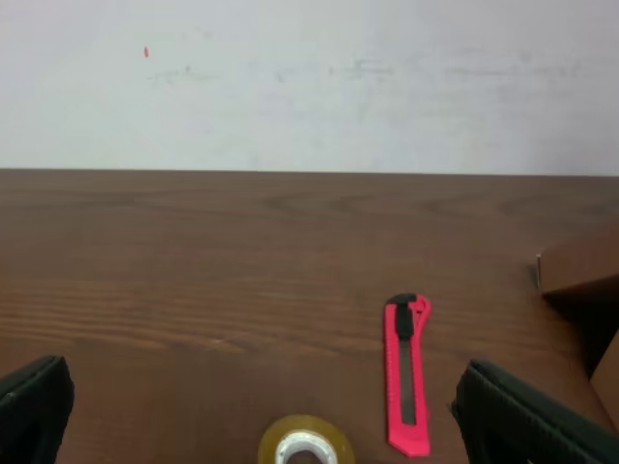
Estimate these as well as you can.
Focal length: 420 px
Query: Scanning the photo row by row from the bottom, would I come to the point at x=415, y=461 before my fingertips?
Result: Yes.
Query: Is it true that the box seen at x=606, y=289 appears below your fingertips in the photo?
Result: No.
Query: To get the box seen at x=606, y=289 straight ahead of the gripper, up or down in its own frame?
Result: It's down.
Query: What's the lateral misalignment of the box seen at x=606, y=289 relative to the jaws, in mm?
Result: 247 mm to the right, roughly.
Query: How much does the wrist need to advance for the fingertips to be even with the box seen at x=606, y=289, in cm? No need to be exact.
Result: 18 cm more.
